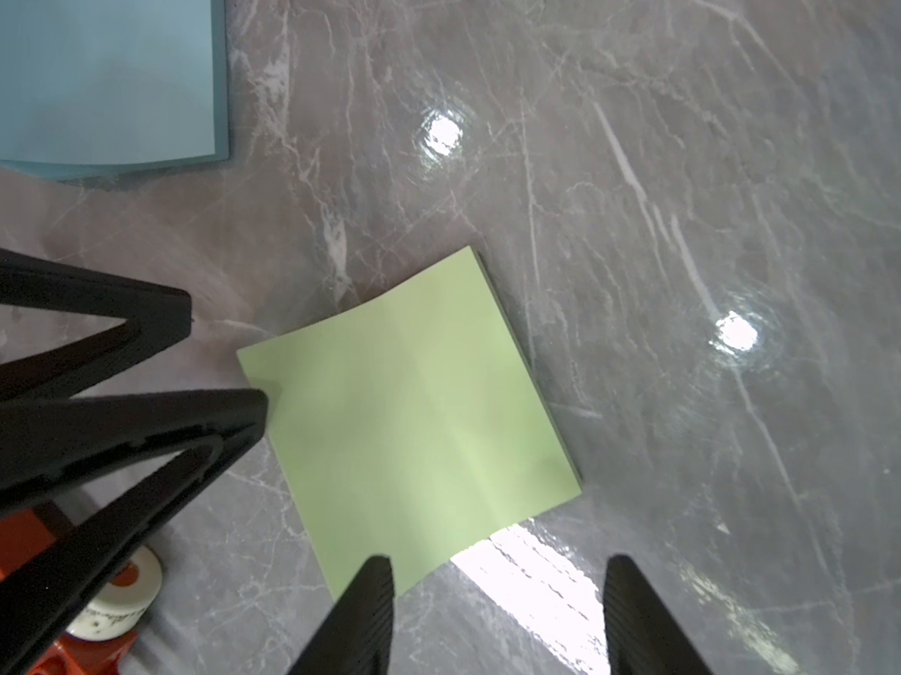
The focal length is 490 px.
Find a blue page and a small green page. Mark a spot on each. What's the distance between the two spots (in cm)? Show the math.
Blue page: pixel (100, 15), depth: about 17.4 cm
Small green page: pixel (414, 437), depth: about 14.9 cm
Difference in the image plane: about 17.5 cm
Depth difference = 17.4 - 14.9 = 2.5 cm
Straight-line distance = sqrt(difference in the image plane^2 + depth difference^2) = sqrt(17.5^2 + 2.5^2) = 17.7 cm
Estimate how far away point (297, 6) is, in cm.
17.4
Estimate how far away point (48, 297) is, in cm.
11.8
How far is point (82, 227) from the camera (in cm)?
18.7
